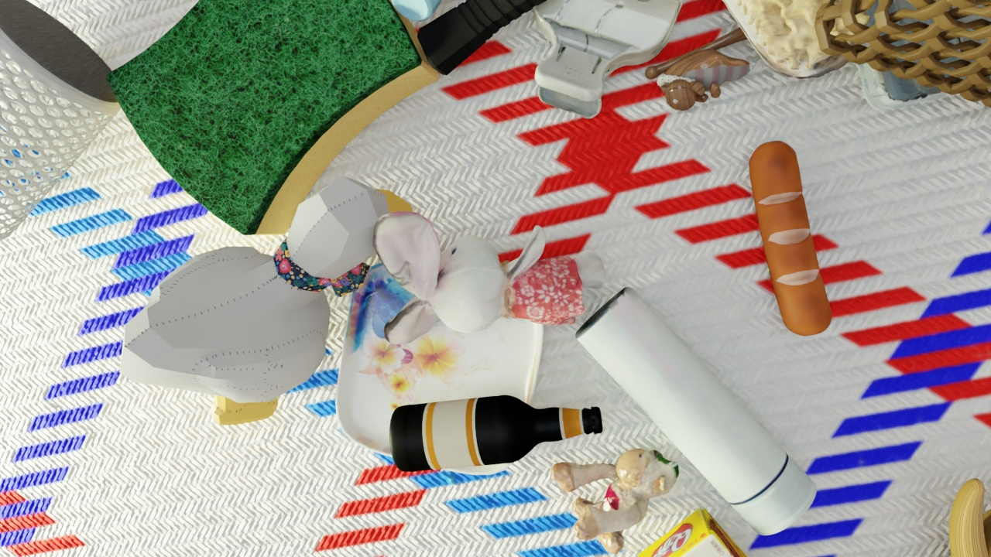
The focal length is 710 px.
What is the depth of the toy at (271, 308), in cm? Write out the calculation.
Edge pixels: (362, 182), (222, 424)
Actual size across the line of sight ≈ 23.7 cm
Size in the image = √((362 - 222)² + (424 - 182)²) = 280 px
Depth = focal length · actual size / size in the image = 710 · 23.7 / 280 = 60.1 cm
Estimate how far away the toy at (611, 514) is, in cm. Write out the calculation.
Edge pixels: (551, 473), (678, 473)
Actual size across the line of sight ≈ 11.0 cm
Size in the image = 678 - 551 = 127 px
Depth = focal length · actual size / size in the image = 710 · 11.0 / 127 = 61.5 cm
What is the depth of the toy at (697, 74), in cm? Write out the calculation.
Edge pixels: (647, 78), (745, 35)
Actual size across the line of sight ≈ 9.0 cm
Size in the image = √((745 - 647)² + (78 - 35)²) = 107 px
Depth = focal length · actual size / size in the image = 710 · 9.0 / 107 = 59.7 cm
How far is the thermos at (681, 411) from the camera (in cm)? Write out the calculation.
Edge pixels: (600, 307), (797, 520)
Actual size across the line of sight ≈ 24.8 cm
Size in the image = √((797 - 600)² + (520 - 307)²) = 290 px
Depth = focal length · actual size / size in the image = 710 · 24.8 / 290 = 60.7 cm
